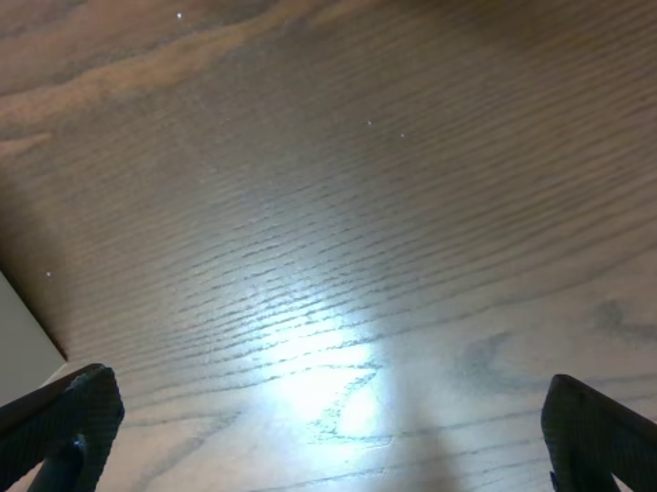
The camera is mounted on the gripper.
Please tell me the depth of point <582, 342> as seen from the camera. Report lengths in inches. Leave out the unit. 9.5
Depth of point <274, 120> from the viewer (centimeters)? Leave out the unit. 21.2
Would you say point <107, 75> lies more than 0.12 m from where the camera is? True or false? true
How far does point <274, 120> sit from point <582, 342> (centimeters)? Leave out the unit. 20.1
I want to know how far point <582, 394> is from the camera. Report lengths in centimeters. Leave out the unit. 8.1
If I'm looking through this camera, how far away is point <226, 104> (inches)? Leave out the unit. 8.3
